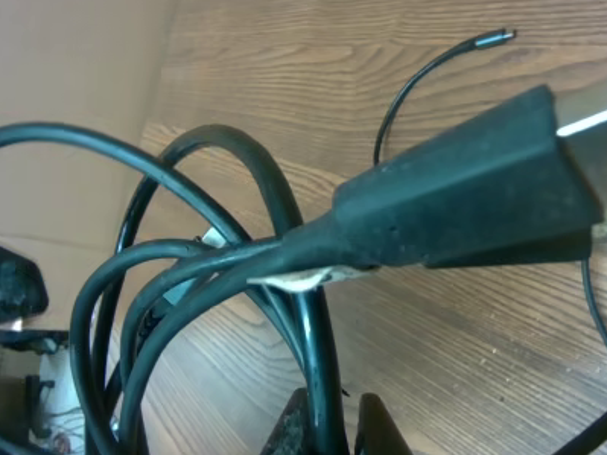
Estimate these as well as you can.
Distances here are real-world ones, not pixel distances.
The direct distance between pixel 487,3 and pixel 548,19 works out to 5.6 centimeters.
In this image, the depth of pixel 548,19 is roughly 32.3 centimeters.
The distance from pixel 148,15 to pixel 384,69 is 53.9 centimeters.
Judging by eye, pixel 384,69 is 43.7 centimeters from the camera.
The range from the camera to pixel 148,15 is 82.3 centimeters.
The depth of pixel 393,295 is 38.6 centimeters.
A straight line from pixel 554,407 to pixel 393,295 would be 14.3 centimeters long.
